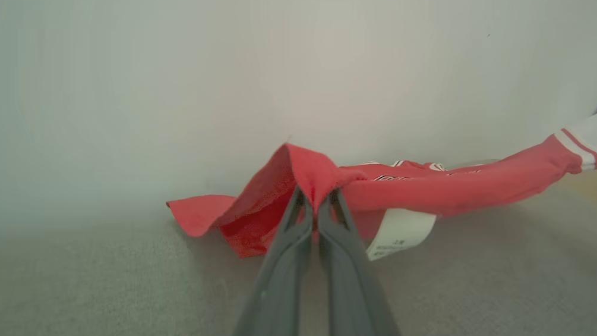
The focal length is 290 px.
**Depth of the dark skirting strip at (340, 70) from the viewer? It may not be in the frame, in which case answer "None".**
None

**Is point (71, 261) more distant from the camera than 4.3 inches? (yes/no)**
yes

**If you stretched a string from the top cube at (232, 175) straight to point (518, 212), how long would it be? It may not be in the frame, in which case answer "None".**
None

**Give the depth of point (369, 96) relative to the camera.**
18.8 inches

